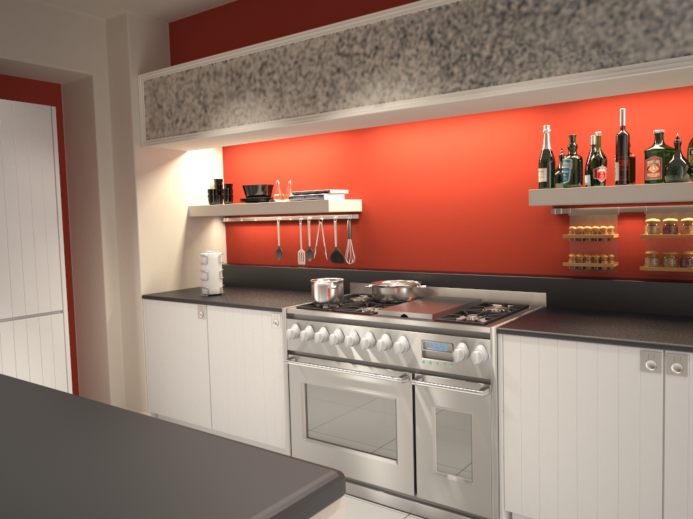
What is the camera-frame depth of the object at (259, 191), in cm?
447.3
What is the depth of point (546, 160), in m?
3.051
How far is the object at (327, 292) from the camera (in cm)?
353.7
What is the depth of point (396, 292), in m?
3.585
